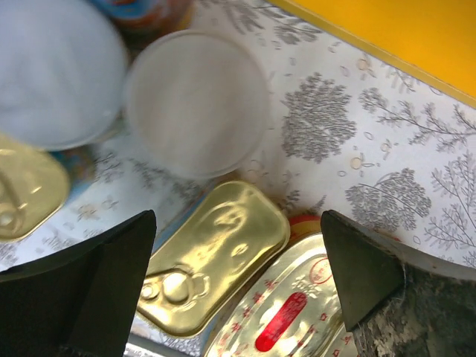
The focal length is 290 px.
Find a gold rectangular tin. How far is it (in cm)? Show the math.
Location: (236, 230)
Endpoints: (148, 319), (267, 199)
Size in the image = √((267 − 148)² + (319 − 199)²) = 169 px
True size ≈ 9.9 cm
Depth = focal length × true size / size in the image = 290 × 9.9 / 169 = 17.0 cm
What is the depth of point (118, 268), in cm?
10.5
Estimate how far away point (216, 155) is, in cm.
13.6
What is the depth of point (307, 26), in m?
0.202
